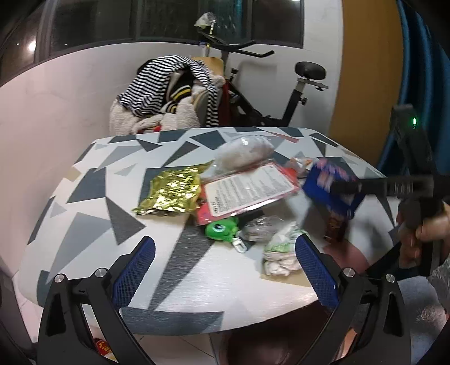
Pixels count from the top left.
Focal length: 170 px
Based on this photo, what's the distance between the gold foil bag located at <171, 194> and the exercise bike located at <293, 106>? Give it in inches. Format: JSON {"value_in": 39.9}
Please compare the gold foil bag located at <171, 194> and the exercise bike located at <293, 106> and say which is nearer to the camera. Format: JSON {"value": "gold foil bag"}
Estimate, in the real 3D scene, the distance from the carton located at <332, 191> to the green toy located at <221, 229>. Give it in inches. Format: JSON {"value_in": 5.7}
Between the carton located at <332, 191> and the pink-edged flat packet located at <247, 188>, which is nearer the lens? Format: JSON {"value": "carton"}
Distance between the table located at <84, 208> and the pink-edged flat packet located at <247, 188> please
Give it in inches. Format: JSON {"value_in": 12.3}
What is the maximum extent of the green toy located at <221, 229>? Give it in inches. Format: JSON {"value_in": 1.7}
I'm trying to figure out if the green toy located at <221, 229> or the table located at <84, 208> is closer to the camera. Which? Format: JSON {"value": "green toy"}
